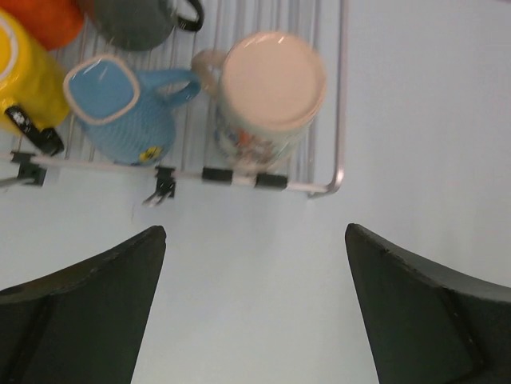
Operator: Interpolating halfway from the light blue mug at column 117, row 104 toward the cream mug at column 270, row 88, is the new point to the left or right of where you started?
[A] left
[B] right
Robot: B
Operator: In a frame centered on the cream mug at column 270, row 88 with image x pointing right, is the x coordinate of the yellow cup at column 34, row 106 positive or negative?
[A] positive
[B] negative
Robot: B
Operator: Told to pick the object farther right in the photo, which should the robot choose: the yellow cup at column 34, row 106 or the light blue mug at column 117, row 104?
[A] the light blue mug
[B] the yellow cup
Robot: A
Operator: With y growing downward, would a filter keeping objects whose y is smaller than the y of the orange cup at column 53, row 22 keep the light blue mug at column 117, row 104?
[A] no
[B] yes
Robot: A
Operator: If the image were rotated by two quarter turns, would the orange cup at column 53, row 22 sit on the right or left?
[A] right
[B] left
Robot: A
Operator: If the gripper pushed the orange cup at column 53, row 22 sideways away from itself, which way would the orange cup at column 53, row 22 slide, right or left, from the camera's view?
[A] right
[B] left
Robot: B
